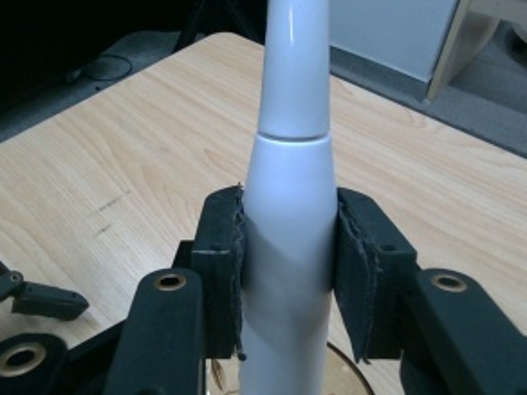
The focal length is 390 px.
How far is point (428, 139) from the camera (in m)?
0.372
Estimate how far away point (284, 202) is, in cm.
8.5
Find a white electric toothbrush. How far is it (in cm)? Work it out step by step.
Pixel: (291, 197)
Endpoints: (244, 193), (334, 195)
Size in the image = √((334 − 244)² + (195 − 193)²) = 90 px
Actual size ≈ 2.0 cm
Depth = focal length × actual size ÷ size in the image = 390 × 2.0 ÷ 90 = 8.7 cm
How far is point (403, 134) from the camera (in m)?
0.378
